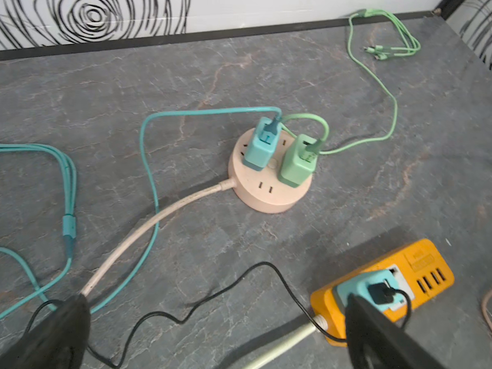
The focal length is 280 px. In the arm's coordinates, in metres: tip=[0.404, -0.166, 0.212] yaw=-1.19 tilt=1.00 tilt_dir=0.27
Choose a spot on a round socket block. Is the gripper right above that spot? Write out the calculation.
Round socket block: pixel (259, 189)
Going straight down, the gripper lands at: (178, 318)
Offset right in the image ≈ 0.082 m
Offset up in the image ≈ 0.120 m
Image right, in the arm's axes = (cos(yaw), sin(yaw)) = (cos(-1.19), sin(-1.19)) = (0.372, -0.928)
Image up, in the arm's axes = (-sin(yaw), cos(yaw)) = (0.928, 0.372)
Move = offset right × image right + offset up × image up = 0.082 × (0.372, -0.928) + 0.120 × (0.928, 0.372) = (0.142, -0.031) m
New position = tip + move = (0.404, -0.166) + (0.142, -0.031) = (0.546, -0.197) m
Length of the move = √(0.142² + (-0.031)²) = 0.145 m
Lined up (within 0.02 m)? 0.145 ≥ 0.02, so no
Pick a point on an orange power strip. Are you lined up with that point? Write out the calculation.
Orange power strip: pixel (418, 266)
Going straight down, the gripper lands at: (178, 318)
Offset right in the image ≈ 0.258 m
Offset up in the image ≈ 0.045 m
Image right, in the arm's axes = (cos(yaw), sin(yaw)) = (cos(-1.19), sin(-1.19)) = (0.372, -0.928)
Image up, in the arm's axes = (-sin(yaw), cos(yaw)) = (0.928, 0.372)
Move = offset right × image right + offset up × image up = 0.258 × (0.372, -0.928) + 0.045 × (0.928, 0.372) = (0.138, -0.223) m
New position = tip + move = (0.404, -0.166) + (0.138, -0.223) = (0.542, -0.389) m
Length of the move = √(0.138² + (-0.223)²) = 0.262 m
Lined up (within 0.02 m)? 0.262 ≥ 0.02, so no
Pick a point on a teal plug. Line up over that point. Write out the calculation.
Teal plug: pixel (262, 144)
Going straight down, the gripper lands at: (178, 318)
Offset right in the image ≈ 0.073 m
Offset up in the image ≈ 0.146 m
Image right, in the arm's axes = (cos(yaw), sin(yaw)) = (cos(-1.19), sin(-1.19)) = (0.372, -0.928)
Image up, in the arm's axes = (-sin(yaw), cos(yaw)) = (0.928, 0.372)
Move = offset right × image right + offset up × image up = 0.073 × (0.372, -0.928) + 0.146 × (0.928, 0.372) = (0.163, -0.013) m
New position = tip + move = (0.404, -0.166) + (0.163, -0.013) = (0.567, -0.179) m
Length of the move = √(0.163² + (-0.013)²) = 0.164 m
Lined up before the move (within 0.02 m)? 0.164 ≥ 0.02, so no
